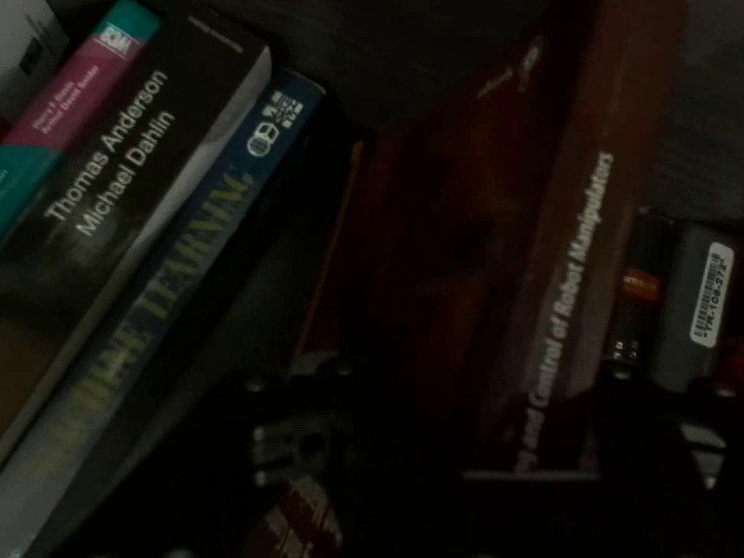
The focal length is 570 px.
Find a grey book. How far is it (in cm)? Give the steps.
Location: (684, 309)
Opposite edges: (663, 302), (724, 315)
Span in pixels = √((724 − 663)² + (315 − 302)²) = 62 px
True span ≈ 2.8 cm
Distance from the camera = focal length × true span ÷ span in pixels = 570 × 2.8 ÷ 62 = 25.7 cm
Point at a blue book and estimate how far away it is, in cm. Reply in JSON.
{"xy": [155, 309], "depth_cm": 19.9}
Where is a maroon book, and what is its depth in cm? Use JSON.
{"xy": [583, 256], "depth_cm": 10.6}
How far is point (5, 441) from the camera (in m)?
0.177
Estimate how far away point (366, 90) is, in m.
0.226
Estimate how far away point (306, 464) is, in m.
0.119
